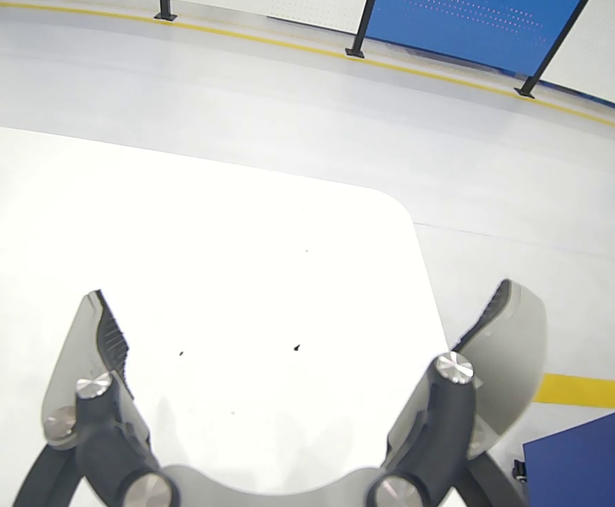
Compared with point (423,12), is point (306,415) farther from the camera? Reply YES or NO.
NO.
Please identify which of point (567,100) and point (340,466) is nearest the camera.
point (340,466)
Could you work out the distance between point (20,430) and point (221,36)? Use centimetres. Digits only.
271.2
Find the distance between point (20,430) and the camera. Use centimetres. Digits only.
18.9
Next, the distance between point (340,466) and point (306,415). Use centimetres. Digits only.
4.1
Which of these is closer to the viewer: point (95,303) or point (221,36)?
point (95,303)
